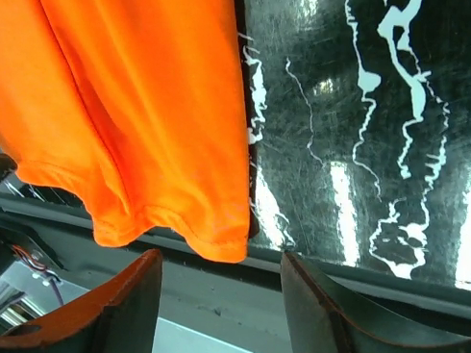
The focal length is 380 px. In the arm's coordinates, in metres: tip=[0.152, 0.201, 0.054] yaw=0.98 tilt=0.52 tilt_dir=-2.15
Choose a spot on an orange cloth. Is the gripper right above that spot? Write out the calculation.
Orange cloth: at (102, 80)
Going straight down, the gripper lands at: (271, 182)
Offset right in the picture ≈ -0.082 m
Offset up in the picture ≈ 0.034 m
Picture right, in the arm's axes = (cos(yaw), sin(yaw)) = (cos(0.98), sin(0.98)) = (0.557, 0.830)
Picture up, in the arm's axes = (-sin(yaw), cos(yaw)) = (-0.830, 0.557)
Move = offset right · picture right + offset up · picture up = -0.082 · (0.557, 0.830) + 0.034 · (-0.830, 0.557) = (-0.074, -0.049) m
New position = tip + move = (0.152, 0.201) + (-0.074, -0.049) = (0.078, 0.152) m
Distance to move = √((-0.074)² + (-0.049)²) = 0.089 m
Lined up (within 0.02 m)? 0.089 ≥ 0.02, so no
